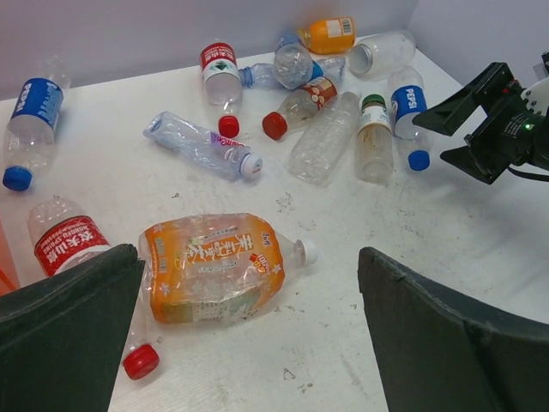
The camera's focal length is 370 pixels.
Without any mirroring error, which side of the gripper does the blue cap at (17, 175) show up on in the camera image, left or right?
left
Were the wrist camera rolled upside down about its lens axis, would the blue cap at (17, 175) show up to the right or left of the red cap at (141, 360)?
right
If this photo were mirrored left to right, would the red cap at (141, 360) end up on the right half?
yes
